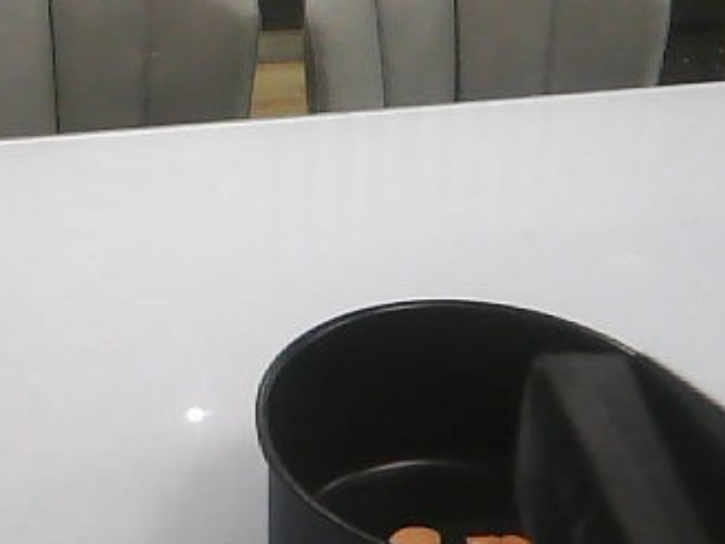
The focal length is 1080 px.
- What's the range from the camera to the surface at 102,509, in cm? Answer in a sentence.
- From where the picture was taken, the surface at 102,509 is about 49.4 centimetres away.
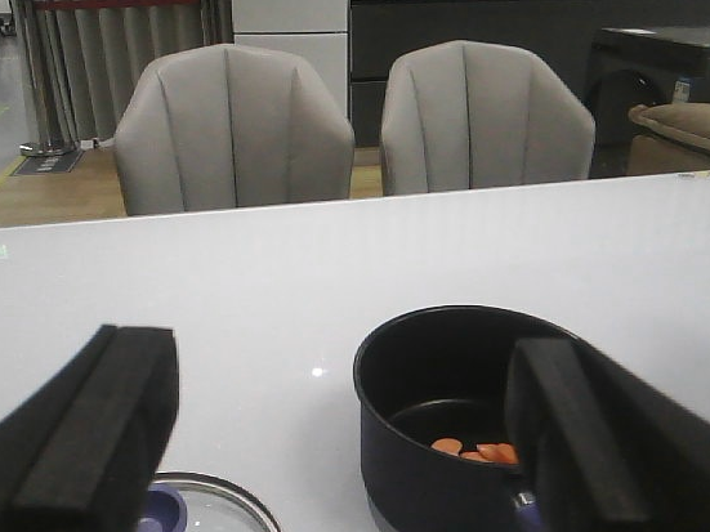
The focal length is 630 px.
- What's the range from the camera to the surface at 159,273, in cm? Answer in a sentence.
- From where the picture was taken, the surface at 159,273 is about 73.5 centimetres away.
